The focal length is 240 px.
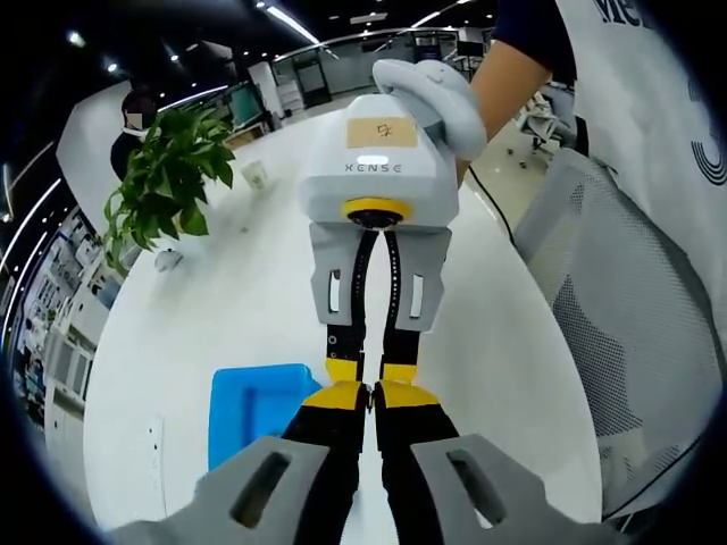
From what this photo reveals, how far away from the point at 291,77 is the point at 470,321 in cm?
641.5

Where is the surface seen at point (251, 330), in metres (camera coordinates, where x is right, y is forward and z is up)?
(-0.164, 0.303, -0.082)

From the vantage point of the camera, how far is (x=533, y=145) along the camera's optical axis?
183.9cm

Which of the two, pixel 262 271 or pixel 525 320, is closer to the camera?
pixel 525 320

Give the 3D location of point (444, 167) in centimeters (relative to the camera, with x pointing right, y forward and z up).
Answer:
(2.8, 7.9, 3.9)

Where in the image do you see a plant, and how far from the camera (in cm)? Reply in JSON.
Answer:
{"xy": [172, 181], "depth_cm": 28.9}

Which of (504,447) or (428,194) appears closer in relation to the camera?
(428,194)

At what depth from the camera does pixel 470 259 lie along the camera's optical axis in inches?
11.84

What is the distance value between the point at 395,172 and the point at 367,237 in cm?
7.4

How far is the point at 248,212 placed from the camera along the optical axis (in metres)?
0.540

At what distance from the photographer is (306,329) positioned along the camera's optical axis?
0.287 meters

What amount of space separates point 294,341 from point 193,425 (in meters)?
0.207

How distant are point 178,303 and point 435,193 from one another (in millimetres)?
524

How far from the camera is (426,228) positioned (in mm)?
134

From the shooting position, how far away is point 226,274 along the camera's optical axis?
399 mm

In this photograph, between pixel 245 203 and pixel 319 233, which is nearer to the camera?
pixel 319 233

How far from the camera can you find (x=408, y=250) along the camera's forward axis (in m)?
0.139

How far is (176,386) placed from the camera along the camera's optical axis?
0.843ft
